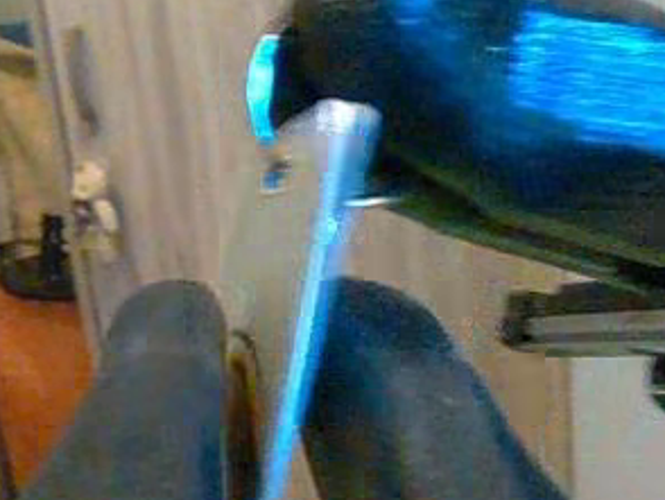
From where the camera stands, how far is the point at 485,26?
8.9cm

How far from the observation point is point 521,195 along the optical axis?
96 mm

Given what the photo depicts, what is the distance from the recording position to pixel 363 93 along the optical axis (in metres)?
0.088

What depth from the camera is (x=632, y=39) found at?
9.6 centimetres

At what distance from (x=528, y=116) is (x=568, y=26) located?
0.033ft

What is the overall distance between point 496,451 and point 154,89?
858mm

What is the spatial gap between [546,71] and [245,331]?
0.039m

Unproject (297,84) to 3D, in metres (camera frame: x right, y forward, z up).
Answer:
(-0.004, 0.092, 0.016)

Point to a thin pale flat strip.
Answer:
[277, 288]

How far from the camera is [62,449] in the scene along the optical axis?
68 millimetres

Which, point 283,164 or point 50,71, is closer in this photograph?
point 283,164

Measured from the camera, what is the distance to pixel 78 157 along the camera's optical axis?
0.934m

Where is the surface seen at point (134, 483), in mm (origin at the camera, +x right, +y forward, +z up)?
(-14, 62, -16)

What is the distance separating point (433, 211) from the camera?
10.3cm

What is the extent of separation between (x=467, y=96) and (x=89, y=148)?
2.900 feet

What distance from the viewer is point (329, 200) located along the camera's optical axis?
82 millimetres

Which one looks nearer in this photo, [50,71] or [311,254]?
[311,254]
